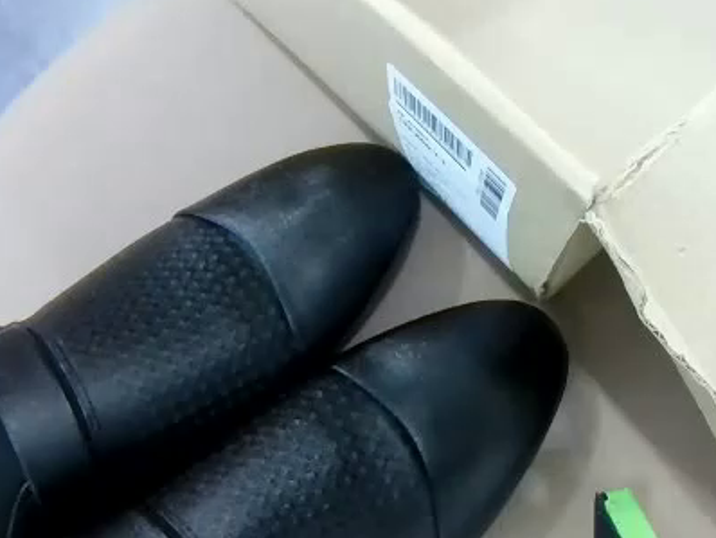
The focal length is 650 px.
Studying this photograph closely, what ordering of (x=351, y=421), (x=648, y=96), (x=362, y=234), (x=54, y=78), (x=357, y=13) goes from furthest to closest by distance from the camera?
(x=54, y=78)
(x=648, y=96)
(x=362, y=234)
(x=351, y=421)
(x=357, y=13)

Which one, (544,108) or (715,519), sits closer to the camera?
(715,519)

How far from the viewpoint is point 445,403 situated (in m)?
0.21

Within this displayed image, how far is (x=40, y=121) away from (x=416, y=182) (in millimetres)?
204

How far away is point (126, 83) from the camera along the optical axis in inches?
12.02

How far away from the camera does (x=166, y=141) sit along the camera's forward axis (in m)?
0.29

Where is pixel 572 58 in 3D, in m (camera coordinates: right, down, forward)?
(0.093, -0.093, 0.265)

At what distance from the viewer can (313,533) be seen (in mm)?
188

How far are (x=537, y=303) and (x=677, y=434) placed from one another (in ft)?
0.25

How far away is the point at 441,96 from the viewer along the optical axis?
159 millimetres

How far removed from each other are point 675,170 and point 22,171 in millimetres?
301

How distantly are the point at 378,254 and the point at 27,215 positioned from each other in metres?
0.19

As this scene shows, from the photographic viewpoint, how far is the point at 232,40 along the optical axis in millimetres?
299

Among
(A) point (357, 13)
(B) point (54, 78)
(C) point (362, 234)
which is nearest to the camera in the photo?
(A) point (357, 13)

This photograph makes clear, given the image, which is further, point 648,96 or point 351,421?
point 648,96

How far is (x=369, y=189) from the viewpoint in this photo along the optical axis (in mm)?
236

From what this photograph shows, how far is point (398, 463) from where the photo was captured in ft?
0.66

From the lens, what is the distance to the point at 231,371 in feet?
0.68

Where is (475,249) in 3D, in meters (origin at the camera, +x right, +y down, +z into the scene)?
(0.046, -0.008, 0.256)

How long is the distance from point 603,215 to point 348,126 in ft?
0.53

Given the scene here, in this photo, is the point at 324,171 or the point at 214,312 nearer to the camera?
the point at 214,312

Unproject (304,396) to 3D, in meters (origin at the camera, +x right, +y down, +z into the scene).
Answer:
(-0.018, 0.042, 0.213)
